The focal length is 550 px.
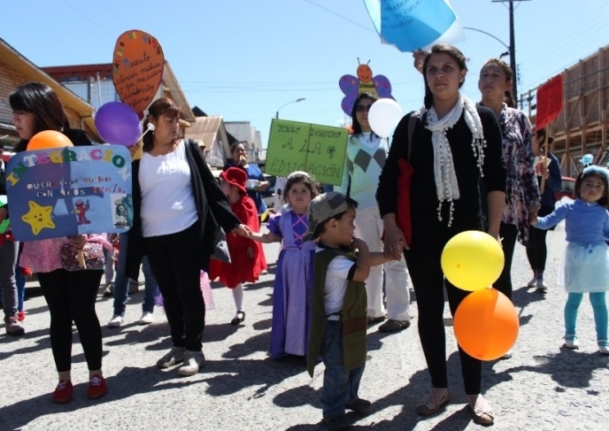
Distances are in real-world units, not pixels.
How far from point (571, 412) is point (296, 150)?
2.93 meters

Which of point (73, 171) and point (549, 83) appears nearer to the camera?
point (73, 171)

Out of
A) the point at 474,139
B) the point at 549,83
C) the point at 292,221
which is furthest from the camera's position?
the point at 549,83

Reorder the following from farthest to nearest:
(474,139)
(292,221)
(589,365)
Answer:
(292,221), (589,365), (474,139)

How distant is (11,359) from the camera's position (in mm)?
4566

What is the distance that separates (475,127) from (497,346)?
114 centimetres

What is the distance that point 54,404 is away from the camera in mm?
3477

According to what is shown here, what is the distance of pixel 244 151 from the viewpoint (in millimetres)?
7587

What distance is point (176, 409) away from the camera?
3304 mm

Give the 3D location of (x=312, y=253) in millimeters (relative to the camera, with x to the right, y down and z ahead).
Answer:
(59, 296, 4301)

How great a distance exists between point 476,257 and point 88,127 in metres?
18.3

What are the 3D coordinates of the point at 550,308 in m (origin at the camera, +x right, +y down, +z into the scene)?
(2.37, 0.90, 5.33)

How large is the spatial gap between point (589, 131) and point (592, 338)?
22.5 meters

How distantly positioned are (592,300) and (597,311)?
0.33 ft

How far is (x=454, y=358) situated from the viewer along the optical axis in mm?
3963

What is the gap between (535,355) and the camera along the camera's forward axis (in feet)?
12.9

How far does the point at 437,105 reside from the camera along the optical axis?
3.10 metres

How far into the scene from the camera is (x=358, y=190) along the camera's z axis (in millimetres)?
4972

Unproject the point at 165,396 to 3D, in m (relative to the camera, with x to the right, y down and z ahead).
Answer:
(-0.89, 1.16, 3.54)

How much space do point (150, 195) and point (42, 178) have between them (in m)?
0.85

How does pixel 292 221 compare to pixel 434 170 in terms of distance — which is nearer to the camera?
pixel 434 170

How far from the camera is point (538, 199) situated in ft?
13.2

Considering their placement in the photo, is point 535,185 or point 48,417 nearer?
point 48,417
